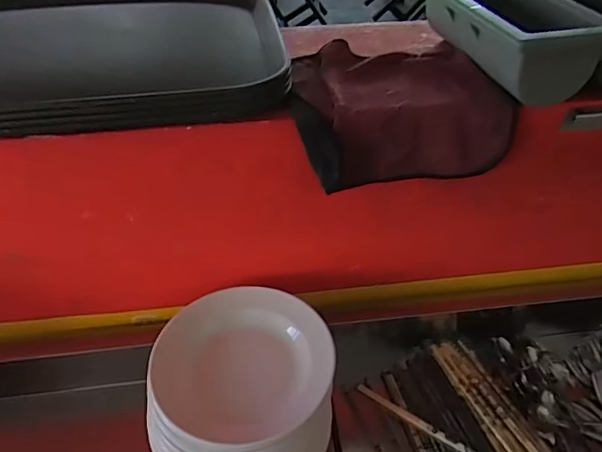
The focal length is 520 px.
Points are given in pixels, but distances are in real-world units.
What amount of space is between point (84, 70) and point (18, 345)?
46.8cm

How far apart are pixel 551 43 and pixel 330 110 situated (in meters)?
0.236

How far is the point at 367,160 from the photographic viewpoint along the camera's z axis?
24.50 inches

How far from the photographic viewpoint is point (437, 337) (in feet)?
2.767

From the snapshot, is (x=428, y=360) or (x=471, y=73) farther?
(x=428, y=360)

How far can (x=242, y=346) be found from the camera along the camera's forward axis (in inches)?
26.03

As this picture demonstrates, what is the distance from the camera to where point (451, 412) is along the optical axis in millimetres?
732

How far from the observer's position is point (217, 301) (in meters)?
0.677

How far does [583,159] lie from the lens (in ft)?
2.271

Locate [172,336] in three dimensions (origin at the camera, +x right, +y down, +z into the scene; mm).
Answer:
(-163, 139, 658)

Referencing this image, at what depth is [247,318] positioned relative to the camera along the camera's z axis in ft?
2.204

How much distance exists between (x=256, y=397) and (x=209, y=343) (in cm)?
8.9

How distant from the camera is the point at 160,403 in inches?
25.03

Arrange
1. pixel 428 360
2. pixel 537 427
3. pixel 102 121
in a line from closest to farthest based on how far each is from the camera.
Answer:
pixel 102 121 < pixel 537 427 < pixel 428 360

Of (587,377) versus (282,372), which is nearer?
(282,372)

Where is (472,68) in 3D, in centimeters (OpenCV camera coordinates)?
(21.4, -19.8, 65.1)

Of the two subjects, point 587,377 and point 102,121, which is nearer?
point 102,121

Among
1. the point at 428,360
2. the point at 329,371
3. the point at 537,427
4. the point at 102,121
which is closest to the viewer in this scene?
the point at 102,121

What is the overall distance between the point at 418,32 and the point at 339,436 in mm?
620

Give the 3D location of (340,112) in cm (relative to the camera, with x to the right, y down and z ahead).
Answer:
(4.5, -12.9, 59.1)

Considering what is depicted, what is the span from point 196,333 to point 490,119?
0.445 meters

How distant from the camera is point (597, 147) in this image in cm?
68.5

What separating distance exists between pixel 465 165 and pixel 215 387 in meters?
0.415
